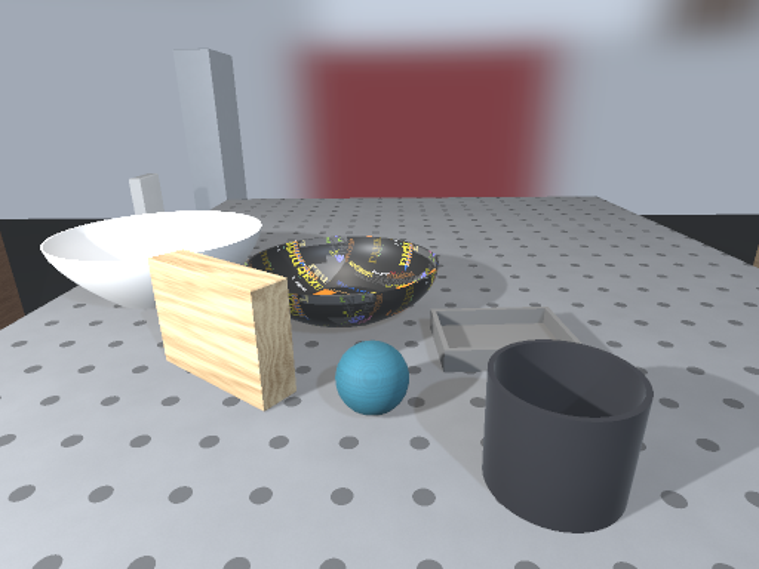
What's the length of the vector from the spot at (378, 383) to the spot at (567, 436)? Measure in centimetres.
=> 9.5
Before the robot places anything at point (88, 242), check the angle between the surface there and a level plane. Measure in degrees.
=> 60
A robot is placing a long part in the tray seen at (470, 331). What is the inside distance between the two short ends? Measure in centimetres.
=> 8.1
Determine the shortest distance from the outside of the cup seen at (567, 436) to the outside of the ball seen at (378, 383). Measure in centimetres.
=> 4.6
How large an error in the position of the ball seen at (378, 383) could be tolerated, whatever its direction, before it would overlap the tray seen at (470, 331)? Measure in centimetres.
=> 3.8
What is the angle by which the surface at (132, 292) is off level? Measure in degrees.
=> 49
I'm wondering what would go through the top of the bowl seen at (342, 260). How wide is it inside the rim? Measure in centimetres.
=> 14.9
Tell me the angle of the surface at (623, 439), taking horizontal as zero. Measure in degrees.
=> 89
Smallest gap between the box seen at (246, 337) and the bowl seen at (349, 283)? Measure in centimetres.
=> 3.4
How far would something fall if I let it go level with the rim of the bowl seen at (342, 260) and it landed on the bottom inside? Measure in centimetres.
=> 3.8
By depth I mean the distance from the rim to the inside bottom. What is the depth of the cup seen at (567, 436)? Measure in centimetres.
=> 5.0
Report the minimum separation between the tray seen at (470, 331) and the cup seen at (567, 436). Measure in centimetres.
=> 6.1
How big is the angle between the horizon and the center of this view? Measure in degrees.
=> 20
